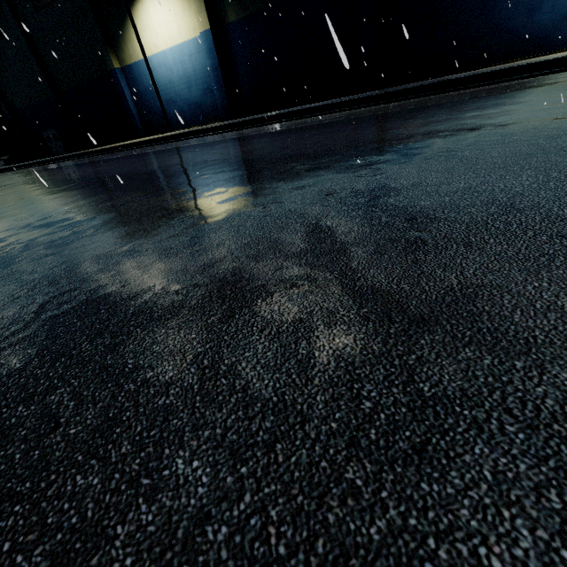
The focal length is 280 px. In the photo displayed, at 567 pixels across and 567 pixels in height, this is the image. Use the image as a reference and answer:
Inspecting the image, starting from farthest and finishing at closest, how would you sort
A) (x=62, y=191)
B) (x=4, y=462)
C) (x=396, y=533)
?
(x=62, y=191) → (x=4, y=462) → (x=396, y=533)

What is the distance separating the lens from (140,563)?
45cm

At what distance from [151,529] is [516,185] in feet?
6.35

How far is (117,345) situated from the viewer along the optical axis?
3.06 feet

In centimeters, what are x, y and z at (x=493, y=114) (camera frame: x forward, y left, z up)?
(335, -248, 200)

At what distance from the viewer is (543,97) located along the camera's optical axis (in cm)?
380

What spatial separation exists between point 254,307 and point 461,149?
7.56ft

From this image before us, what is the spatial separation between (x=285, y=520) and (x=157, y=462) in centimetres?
29

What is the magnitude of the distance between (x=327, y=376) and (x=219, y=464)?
0.97 feet

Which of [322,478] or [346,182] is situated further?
[346,182]

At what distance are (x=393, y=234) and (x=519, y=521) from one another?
1.01m

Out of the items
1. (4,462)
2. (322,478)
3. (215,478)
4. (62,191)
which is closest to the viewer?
(322,478)

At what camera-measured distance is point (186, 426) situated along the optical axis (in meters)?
0.64

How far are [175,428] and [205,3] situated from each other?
80.4ft

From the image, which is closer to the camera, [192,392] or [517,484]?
[517,484]

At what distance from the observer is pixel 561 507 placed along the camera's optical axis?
0.41 m

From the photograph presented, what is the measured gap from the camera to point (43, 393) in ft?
2.64

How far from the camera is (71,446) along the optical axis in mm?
646

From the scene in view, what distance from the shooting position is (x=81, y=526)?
0.51 m

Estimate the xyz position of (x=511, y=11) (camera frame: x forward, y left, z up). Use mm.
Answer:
(12461, -10027, 11935)

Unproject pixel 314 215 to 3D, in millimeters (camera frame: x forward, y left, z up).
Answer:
(1610, -174, 385)

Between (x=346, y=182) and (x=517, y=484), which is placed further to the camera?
(x=346, y=182)

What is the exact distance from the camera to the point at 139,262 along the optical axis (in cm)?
150
